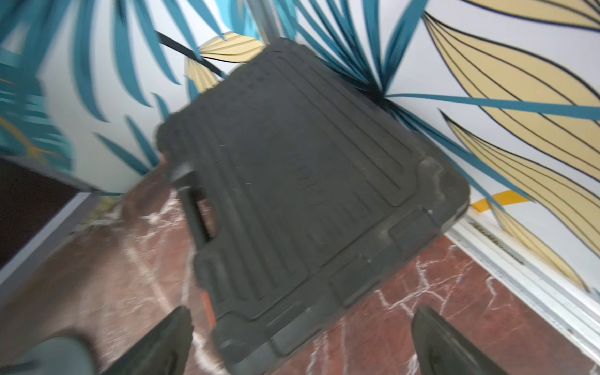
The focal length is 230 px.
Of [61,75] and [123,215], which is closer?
[61,75]

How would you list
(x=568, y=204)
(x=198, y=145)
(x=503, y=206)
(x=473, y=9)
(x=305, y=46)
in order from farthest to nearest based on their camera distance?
(x=305, y=46) → (x=198, y=145) → (x=503, y=206) → (x=568, y=204) → (x=473, y=9)

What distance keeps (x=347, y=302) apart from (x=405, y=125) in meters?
0.22

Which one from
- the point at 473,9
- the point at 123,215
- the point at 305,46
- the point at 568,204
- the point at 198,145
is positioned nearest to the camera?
the point at 473,9

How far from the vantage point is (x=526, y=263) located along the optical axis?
259 mm

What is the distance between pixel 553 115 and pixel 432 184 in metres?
0.09

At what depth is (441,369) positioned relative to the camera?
80 millimetres

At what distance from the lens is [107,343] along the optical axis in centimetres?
32.3

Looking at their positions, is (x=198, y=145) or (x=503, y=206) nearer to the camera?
(x=503, y=206)

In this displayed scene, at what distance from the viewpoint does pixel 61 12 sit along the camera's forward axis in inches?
11.54

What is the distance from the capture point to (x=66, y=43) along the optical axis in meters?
0.31

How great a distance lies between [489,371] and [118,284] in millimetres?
459

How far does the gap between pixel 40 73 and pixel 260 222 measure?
366mm

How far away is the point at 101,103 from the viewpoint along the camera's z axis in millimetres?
371

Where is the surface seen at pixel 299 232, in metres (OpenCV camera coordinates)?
(-0.001, 0.041, 0.229)

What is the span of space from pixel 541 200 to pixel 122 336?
1.715 feet

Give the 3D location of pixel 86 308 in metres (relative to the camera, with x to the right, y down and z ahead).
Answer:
(-0.331, 0.176, 0.358)

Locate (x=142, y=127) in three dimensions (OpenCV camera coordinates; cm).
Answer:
(-29.1, -10.3, 42.6)

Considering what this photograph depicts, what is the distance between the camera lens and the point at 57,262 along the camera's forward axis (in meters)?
0.42

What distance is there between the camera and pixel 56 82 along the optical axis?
0.33 m

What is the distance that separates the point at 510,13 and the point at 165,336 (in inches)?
9.69

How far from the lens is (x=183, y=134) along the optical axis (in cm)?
34.2
